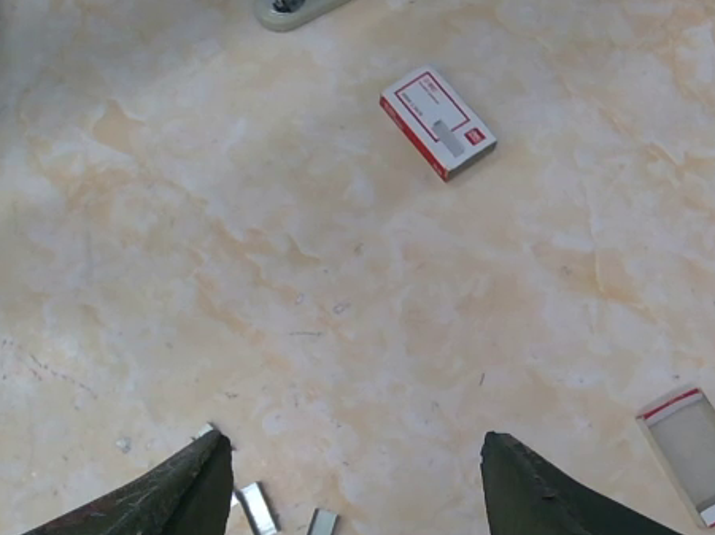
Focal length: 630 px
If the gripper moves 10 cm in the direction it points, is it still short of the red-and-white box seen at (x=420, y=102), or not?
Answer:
yes
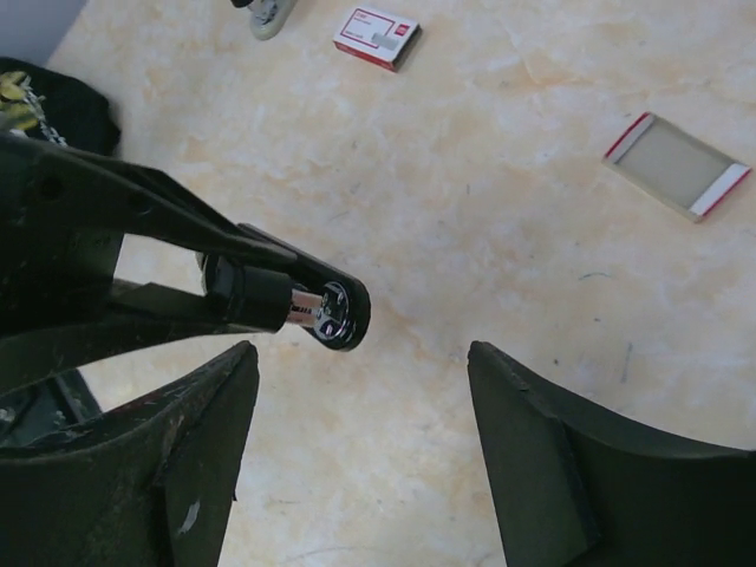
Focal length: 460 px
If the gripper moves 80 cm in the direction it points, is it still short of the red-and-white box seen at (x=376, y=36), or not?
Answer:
no
